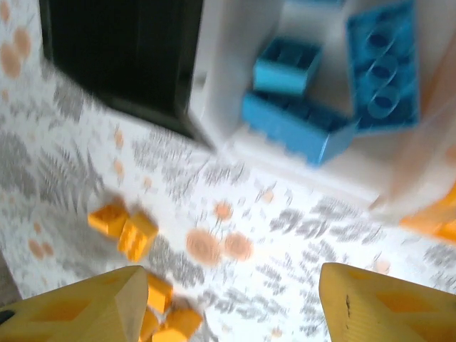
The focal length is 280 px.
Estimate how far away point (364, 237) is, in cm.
20.6
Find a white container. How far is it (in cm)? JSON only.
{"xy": [238, 28], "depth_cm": 14.7}
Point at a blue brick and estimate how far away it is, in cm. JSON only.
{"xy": [311, 130], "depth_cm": 14.5}
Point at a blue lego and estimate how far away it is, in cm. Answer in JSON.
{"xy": [382, 43], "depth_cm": 14.2}
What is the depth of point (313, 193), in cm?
21.3
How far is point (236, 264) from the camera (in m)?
0.27
